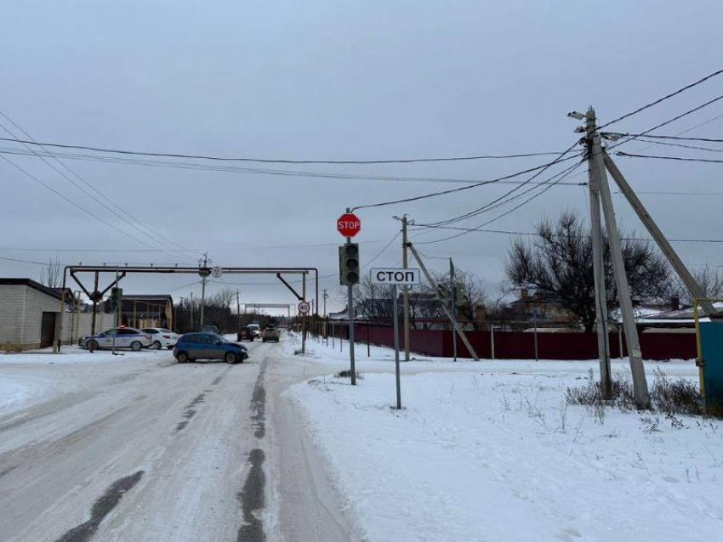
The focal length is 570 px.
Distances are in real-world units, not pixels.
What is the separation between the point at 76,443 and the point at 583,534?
691cm

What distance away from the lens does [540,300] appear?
33.2 m

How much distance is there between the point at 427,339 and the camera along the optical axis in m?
32.6

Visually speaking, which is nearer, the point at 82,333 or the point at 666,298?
the point at 666,298

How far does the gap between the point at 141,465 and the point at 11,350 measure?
3046 cm

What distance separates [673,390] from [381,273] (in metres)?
6.07

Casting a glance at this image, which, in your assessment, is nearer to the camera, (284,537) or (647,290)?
(284,537)

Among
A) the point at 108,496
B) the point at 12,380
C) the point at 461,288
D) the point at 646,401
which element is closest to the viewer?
the point at 108,496

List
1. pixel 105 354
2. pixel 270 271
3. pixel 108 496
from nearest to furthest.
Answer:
pixel 108 496
pixel 105 354
pixel 270 271

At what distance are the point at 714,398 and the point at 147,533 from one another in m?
9.08

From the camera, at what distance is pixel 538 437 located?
8078mm

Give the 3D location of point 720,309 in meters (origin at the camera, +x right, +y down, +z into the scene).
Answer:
(6.91, 0.74, 10.92)

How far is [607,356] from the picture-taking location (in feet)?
40.6

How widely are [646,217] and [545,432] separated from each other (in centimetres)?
555

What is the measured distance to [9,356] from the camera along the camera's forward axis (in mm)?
28906

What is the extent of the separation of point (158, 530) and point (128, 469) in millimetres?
2242

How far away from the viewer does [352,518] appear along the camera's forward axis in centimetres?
490

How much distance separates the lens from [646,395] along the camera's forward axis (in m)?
10.4

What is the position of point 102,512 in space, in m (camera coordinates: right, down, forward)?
(-2.29, 2.14, 5.02)

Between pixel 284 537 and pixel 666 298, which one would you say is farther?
pixel 666 298

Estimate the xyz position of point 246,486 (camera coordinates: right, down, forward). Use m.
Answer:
(-1.20, 2.25, 5.92)

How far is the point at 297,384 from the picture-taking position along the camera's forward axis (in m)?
16.7

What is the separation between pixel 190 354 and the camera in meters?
27.2
